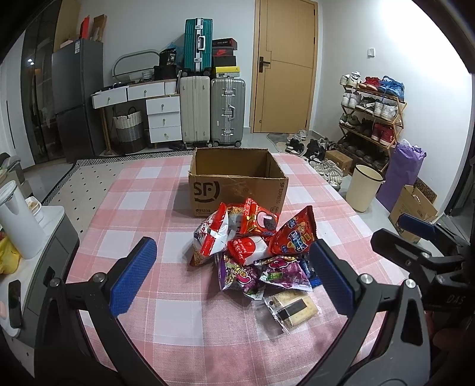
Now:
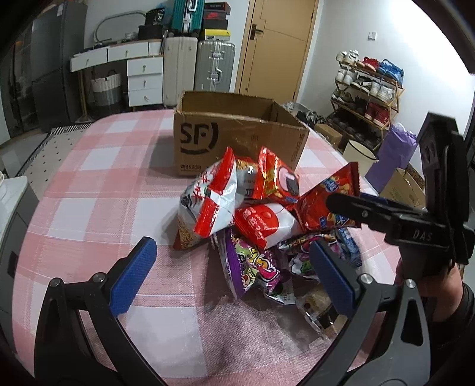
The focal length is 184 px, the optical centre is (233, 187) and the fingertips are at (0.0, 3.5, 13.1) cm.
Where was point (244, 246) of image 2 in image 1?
[232, 263]
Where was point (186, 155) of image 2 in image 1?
[199, 203]
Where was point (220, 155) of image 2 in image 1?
[218, 206]
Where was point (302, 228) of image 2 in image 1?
[270, 252]
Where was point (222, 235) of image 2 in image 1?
[220, 256]
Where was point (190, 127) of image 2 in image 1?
[200, 185]
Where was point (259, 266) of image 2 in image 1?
[239, 275]
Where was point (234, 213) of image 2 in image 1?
[227, 243]
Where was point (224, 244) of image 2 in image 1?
[220, 262]
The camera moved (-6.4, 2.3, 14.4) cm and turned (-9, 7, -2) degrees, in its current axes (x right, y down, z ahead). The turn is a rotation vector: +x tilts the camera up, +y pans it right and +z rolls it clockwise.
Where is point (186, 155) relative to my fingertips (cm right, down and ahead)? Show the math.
In image 1: (199, 203)
Lens distortion: too large to triangulate
Depth ≈ 34.6 cm
Right of the camera ≈ -9.2 cm
Down from the camera ≈ -6.2 cm
Offset = (right, down, depth) − fingertips = (-9.2, -6.2, 34.6) − (0.0, 3.5, 13.1) = (-9.2, -9.7, 21.5) cm
Between the fingers? no
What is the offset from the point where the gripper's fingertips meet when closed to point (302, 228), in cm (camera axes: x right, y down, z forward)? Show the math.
In image 1: (270, 252)
Lens distortion: small
Corrected for the turn = (270, 252) rotated by (9, -7, 2) degrees = (244, 221)
Parallax in x = 244 − 302 = -58 px
Pixels from centre = 244 − 233 = 11 px
Depth = (focal length × move right − pixels from centre × move ahead) ÷ parallax = (184 × (-6.4) − 11 × 14.4) ÷ (-58) = (-1177.6 − 158.4) ÷ (-58) = -1336 ÷ (-58) = 23.0 cm
Right of the camera ≈ 9.4 cm
Down from the camera ≈ 5.6 cm
Offset = (right, down, depth) − fingertips = (9.4, 5.6, 23.0) − (0.0, 3.5, 13.1) = (9.4, 2.1, 9.9) cm
Between the fingers? no
